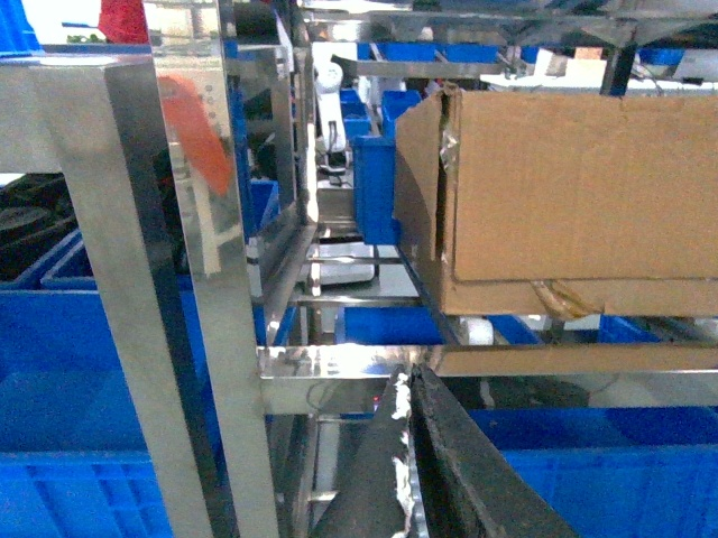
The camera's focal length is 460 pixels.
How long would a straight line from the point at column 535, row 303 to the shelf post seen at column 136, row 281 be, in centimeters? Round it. 31cm
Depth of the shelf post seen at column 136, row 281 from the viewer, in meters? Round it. 0.28m
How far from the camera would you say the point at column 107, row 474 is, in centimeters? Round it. 46cm
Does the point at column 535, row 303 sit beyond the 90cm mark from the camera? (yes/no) no
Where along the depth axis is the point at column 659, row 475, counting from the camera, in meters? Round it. 0.59m
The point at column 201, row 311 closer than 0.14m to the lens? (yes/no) no
